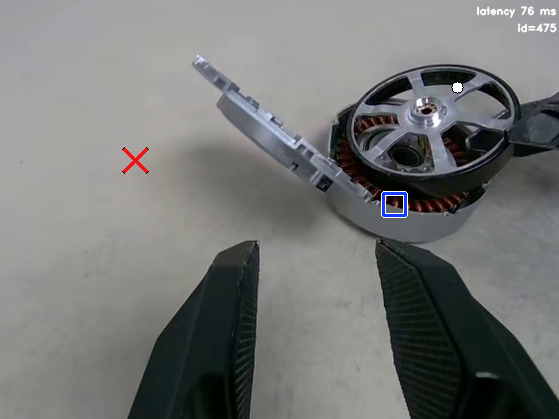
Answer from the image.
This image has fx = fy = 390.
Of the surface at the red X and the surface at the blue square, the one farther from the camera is the surface at the red X.
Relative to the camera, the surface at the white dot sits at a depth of 193 millimetres.
